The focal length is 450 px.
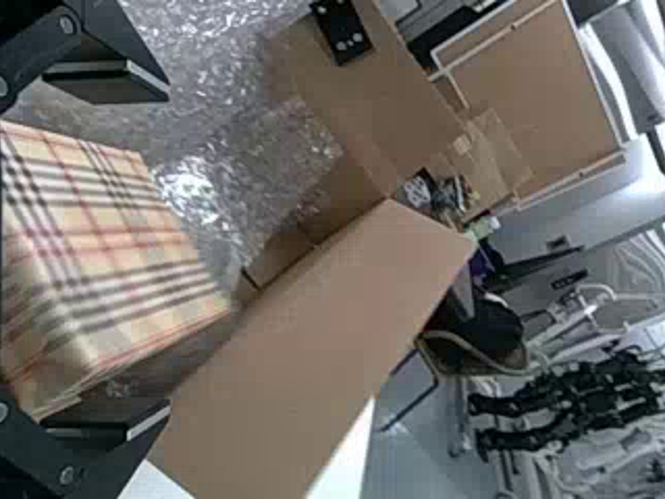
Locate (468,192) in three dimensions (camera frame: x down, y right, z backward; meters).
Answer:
(-0.221, 0.525, -1.694)

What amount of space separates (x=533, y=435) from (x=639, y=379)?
73.2 cm

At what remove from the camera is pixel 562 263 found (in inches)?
175.58

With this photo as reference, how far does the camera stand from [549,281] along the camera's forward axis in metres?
4.368

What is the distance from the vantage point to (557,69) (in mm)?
2979

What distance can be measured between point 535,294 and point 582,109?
78.67 inches

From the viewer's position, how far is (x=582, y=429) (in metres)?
2.696

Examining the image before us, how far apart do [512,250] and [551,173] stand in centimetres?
199.9

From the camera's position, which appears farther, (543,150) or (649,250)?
(649,250)

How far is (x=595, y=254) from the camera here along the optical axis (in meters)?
4.575

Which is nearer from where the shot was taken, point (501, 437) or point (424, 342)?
point (424, 342)

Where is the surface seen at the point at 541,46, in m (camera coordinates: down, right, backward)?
(-1.388, 1.425, -2.931)

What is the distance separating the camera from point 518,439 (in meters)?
2.789

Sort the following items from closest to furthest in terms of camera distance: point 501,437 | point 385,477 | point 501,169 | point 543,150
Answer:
1. point 501,169
2. point 385,477
3. point 501,437
4. point 543,150

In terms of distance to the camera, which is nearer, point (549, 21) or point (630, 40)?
point (549, 21)

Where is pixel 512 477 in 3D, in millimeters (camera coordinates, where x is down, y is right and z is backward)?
(1612, 1270, -3065)

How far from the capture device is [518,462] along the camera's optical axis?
3331 millimetres

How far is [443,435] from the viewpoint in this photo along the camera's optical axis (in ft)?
8.631

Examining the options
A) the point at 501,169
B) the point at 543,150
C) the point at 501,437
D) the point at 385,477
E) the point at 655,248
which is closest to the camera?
the point at 501,169

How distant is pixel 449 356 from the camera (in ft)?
6.043

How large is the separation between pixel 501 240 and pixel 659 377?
3.004 meters

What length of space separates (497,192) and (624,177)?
384.3 cm

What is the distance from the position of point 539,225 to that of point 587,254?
0.692 m
